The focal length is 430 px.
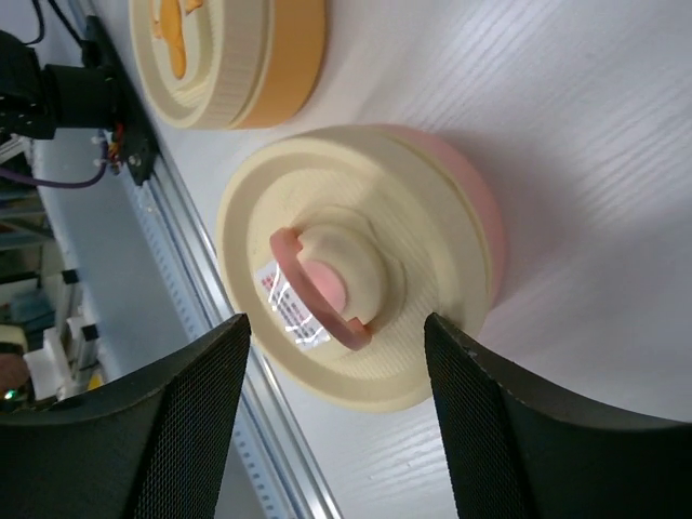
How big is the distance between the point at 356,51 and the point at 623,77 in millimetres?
128

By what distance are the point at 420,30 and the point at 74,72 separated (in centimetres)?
39.8

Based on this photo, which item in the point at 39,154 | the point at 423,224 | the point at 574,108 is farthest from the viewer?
the point at 39,154

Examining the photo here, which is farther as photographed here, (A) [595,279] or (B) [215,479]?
(A) [595,279]

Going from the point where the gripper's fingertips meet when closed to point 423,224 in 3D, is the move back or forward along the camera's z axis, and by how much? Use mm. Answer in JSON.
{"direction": "back", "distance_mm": 18}

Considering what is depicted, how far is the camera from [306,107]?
0.259m

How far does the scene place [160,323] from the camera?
1.727 feet

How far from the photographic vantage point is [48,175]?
841 mm

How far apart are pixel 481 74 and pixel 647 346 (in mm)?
124

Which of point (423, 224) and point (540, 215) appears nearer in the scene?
point (423, 224)

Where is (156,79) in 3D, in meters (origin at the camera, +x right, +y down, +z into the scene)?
(-0.118, -0.114, 0.261)

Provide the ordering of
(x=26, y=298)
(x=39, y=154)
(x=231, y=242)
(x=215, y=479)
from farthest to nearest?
(x=26, y=298)
(x=39, y=154)
(x=231, y=242)
(x=215, y=479)

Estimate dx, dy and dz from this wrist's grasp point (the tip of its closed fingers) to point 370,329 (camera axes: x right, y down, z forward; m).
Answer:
(0.013, 0.005, 0.010)

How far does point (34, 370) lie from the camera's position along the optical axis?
3.008 ft

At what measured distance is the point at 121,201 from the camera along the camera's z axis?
1.766ft

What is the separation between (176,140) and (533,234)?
34.4 cm

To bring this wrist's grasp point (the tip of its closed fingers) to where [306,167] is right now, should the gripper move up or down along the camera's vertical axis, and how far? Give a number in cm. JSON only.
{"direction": "up", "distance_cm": 5.5}

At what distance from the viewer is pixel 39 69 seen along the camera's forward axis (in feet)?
1.348

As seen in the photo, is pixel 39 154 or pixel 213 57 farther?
pixel 39 154

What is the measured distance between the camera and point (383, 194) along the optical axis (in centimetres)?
13.6

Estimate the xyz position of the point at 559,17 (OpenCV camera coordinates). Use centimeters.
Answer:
(7.7, -8.9, 15.1)

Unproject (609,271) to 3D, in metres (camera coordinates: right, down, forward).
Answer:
(0.099, 0.003, 0.157)

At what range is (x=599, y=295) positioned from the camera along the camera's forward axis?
161 mm

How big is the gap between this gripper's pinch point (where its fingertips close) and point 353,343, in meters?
0.011

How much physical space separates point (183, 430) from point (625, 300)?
15.4 centimetres

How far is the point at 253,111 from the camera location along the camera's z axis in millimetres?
234

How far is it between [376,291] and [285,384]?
224 mm
